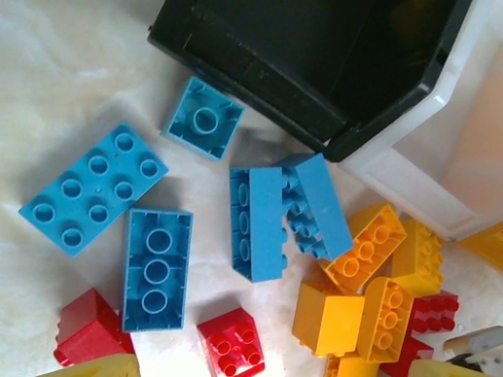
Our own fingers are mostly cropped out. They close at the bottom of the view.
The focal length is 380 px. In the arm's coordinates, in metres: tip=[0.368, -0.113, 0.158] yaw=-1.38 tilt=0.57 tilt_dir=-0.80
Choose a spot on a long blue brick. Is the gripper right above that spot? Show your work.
Long blue brick: pixel (160, 233)
Going straight down, the gripper lands at: (163, 270)
Offset right in the image ≈ -0.001 m
Offset up in the image ≈ 0.018 m
Image right, in the arm's axes = (cos(yaw), sin(yaw)) = (cos(-1.38), sin(-1.38)) = (0.190, -0.982)
Image up, in the arm's axes = (-sin(yaw), cos(yaw)) = (0.982, 0.190)
Move = offset right · image right + offset up · image up = -0.001 · (0.190, -0.982) + 0.018 · (0.982, 0.190) = (0.017, 0.004) m
Target = tip + move = (0.368, -0.113) + (0.017, 0.004) = (0.385, -0.109) m
Distance to move = √(0.017² + 0.004²) = 0.017 m
Lined up (within 0.02 m)? 0.017 < 0.02, so yes
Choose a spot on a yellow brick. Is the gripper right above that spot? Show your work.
Yellow brick: pixel (327, 321)
Going straight down, the gripper lands at: (163, 270)
Offset right in the image ≈ 0.098 m
Offset up in the image ≈ -0.041 m
Image right, in the arm's axes = (cos(yaw), sin(yaw)) = (cos(-1.38), sin(-1.38)) = (0.190, -0.982)
Image up, in the arm's axes = (-sin(yaw), cos(yaw)) = (0.982, 0.190)
Move = offset right · image right + offset up · image up = 0.098 · (0.190, -0.982) + (-0.041) · (0.982, 0.190) = (-0.022, -0.104) m
Target = tip + move = (0.368, -0.113) + (-0.022, -0.104) = (0.346, -0.217) m
Distance to move = √((-0.022)² + (-0.104)²) = 0.106 m
Lined up (within 0.02 m)? 0.106 ≥ 0.02, so no
